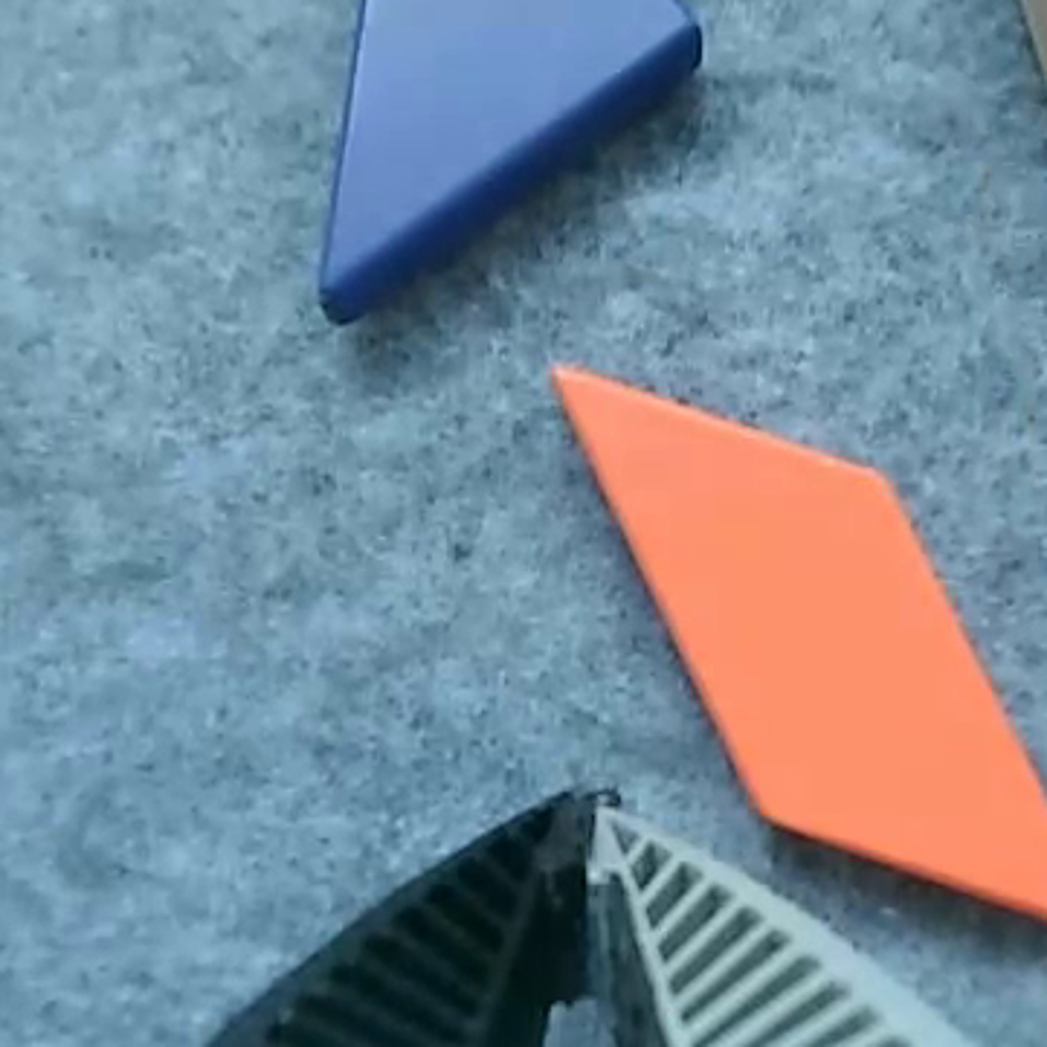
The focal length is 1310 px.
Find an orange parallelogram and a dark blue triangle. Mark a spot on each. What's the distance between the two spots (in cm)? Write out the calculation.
Orange parallelogram: at (828, 645), depth: about 12.3 cm
Dark blue triangle: at (485, 79), depth: about 12.7 cm
Difference across the image: about 6.4 cm
Depth difference = 12.7 - 12.3 = 0.4 cm
Straight-line distance = sqrt(difference across the image^2 + depth difference^2) = sqrt(6.4^2 + 0.4^2) = 6.4 cm
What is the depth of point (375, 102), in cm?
12.8
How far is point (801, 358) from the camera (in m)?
0.133
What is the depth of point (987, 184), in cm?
13.3
